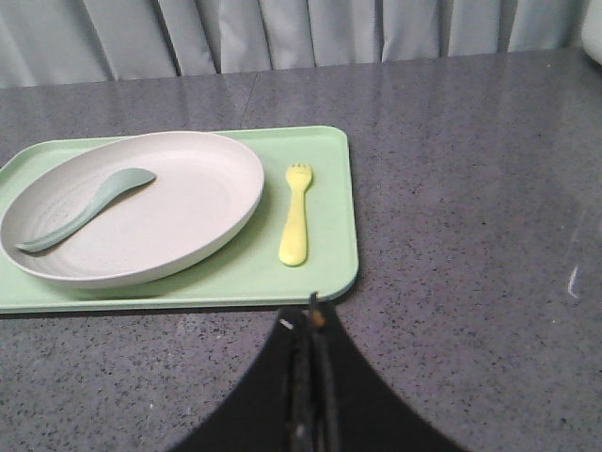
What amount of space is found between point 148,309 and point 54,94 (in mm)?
536

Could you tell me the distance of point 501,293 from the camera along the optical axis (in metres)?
0.323

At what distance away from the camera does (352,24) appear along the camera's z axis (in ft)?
2.311

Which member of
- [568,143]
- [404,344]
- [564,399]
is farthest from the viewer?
[568,143]

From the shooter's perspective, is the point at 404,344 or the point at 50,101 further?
the point at 50,101

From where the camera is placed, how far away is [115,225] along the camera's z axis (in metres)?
0.416

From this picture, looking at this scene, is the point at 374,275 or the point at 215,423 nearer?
the point at 215,423

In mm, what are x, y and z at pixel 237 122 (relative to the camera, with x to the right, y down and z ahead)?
(-77, -117, 587)

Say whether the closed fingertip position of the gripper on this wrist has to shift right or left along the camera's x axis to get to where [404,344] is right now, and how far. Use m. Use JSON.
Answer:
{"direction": "right", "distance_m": 0.065}

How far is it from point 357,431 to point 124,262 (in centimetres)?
34.4

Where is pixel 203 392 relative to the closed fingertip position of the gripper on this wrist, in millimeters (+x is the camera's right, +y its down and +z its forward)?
(-60, 75, 164)

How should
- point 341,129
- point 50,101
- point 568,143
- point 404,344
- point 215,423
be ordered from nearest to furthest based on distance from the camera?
point 215,423, point 404,344, point 568,143, point 341,129, point 50,101

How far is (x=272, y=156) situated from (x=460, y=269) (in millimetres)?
240

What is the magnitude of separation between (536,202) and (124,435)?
35.8 cm

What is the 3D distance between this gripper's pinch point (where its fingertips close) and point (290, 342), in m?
0.025

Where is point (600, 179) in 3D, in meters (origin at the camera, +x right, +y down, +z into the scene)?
(0.271, -0.032, 0.419)

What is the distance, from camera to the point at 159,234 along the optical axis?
0.402 m

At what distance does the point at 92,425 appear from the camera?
27.0 cm

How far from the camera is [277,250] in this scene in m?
0.378

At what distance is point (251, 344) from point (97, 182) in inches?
10.38

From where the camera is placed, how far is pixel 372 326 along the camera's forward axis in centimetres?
30.9

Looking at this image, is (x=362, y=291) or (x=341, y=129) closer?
(x=362, y=291)

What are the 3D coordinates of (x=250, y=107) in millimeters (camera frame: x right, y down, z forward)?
(-63, -144, 621)

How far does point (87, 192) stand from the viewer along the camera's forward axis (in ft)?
1.504

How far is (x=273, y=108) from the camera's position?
612 mm

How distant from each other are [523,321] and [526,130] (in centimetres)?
27.8

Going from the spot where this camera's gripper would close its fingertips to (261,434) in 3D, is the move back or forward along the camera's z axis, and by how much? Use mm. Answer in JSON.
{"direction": "back", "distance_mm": 52}
